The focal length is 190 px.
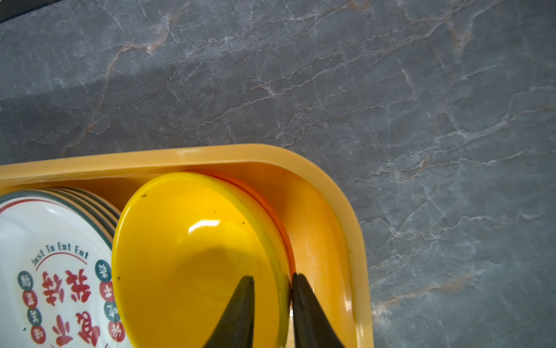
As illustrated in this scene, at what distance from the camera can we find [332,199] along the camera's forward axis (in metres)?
0.086

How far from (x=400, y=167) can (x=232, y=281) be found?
0.477 feet

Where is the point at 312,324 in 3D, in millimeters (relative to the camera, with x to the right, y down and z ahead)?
(13, 46, 63)

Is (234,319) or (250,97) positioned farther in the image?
(250,97)

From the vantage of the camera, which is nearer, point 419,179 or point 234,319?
point 234,319

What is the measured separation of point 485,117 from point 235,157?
0.570 ft

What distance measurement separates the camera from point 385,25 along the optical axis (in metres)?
0.142

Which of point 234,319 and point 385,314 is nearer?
point 234,319

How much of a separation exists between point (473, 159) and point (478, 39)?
0.077m

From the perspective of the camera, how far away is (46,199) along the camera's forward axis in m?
0.148

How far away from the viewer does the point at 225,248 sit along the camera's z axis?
0.441 ft

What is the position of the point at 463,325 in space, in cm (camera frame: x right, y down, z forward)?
(14.6, 10.8, 14.7)

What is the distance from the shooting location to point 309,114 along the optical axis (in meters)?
0.155

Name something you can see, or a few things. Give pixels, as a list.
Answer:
- orange bowl (280, 224)
- yellow bowl (186, 255)

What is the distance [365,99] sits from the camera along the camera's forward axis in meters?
0.148

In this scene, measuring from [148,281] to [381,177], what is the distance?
17.6 cm

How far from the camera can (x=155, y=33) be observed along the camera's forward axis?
0.173m

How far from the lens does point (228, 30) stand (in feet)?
0.531
